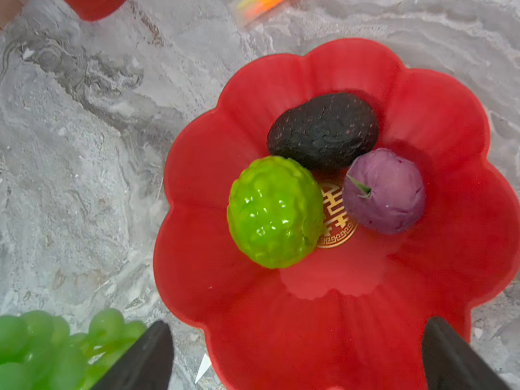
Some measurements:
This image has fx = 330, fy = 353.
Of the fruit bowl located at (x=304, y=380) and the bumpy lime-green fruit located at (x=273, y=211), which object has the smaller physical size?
The bumpy lime-green fruit

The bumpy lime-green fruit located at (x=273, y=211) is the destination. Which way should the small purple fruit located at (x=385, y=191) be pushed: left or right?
Left

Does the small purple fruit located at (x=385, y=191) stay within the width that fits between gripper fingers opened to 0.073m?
Yes

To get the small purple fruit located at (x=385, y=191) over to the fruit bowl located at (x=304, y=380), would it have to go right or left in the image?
Left

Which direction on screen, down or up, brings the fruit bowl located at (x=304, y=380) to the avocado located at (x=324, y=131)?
Up

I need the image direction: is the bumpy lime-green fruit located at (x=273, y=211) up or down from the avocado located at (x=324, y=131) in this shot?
Down

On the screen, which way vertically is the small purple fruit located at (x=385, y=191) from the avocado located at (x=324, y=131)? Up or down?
Down

